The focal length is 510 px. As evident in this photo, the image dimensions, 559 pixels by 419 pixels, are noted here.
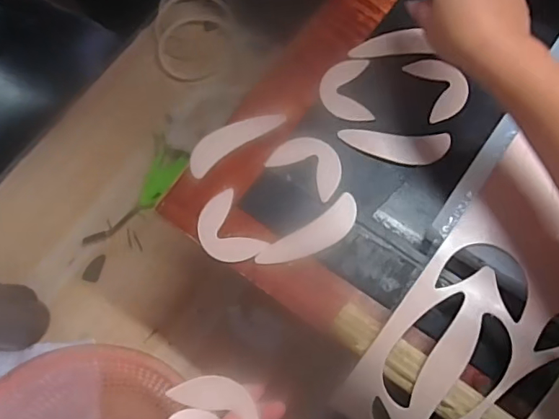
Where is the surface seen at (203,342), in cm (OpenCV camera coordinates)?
(-10.3, 18.5, 70.9)

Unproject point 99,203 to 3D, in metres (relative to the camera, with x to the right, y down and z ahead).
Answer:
(-0.266, -0.007, 0.785)

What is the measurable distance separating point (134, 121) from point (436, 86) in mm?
510

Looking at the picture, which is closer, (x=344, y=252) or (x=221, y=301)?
(x=344, y=252)

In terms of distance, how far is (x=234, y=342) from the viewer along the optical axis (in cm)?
70.1

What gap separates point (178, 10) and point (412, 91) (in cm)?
56.2

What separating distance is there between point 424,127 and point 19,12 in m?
1.055

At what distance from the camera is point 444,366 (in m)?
0.386

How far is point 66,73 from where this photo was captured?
1249mm

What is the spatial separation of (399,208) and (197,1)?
64.3 centimetres

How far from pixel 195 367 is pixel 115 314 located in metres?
0.137

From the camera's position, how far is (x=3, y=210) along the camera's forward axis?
0.792 meters

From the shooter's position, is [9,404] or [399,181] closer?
[399,181]

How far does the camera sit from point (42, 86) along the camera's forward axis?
48.40 inches

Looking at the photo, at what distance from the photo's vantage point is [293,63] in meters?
0.532

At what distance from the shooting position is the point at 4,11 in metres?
1.179

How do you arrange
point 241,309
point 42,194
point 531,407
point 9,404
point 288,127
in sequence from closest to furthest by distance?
point 531,407 < point 288,127 < point 9,404 < point 241,309 < point 42,194

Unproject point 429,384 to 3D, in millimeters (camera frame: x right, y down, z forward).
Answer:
(118, 137, 386)

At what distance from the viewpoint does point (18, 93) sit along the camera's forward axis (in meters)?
1.157

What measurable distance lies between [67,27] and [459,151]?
41.82 inches

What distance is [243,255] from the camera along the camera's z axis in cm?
46.3

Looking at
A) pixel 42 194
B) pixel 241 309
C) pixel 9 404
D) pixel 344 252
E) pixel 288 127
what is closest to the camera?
pixel 344 252

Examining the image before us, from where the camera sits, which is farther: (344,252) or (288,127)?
(288,127)
